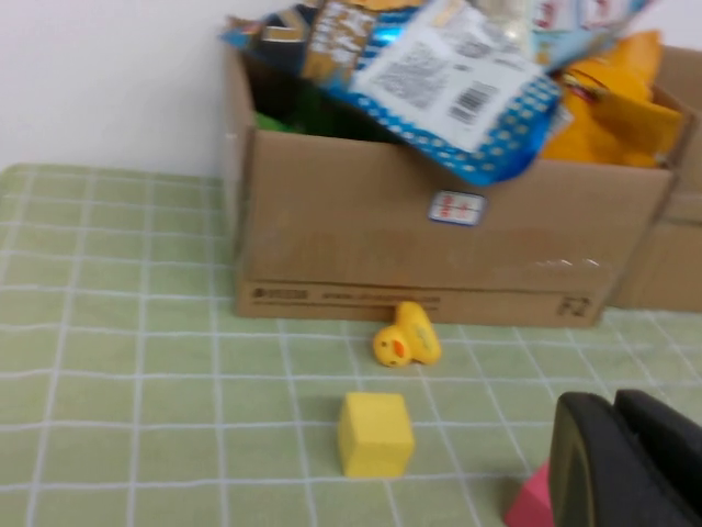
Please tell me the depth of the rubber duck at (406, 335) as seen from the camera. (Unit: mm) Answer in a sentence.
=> The camera sees the rubber duck at (406, 335) at a depth of 474 mm.
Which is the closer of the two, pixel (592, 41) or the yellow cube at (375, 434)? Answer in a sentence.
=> Looking at pixel (592, 41) and the yellow cube at (375, 434), the camera sits closer to the yellow cube at (375, 434).
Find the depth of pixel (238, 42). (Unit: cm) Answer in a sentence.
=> Pixel (238, 42) lies at roughly 48.3 cm from the camera.
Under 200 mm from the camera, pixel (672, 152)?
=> No.
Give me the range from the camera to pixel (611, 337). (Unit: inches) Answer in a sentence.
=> Pixel (611, 337) has a depth from the camera of 22.9 in.
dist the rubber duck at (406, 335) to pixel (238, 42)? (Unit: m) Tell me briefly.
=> Straight-line distance, the rubber duck at (406, 335) to pixel (238, 42): 0.245 m.
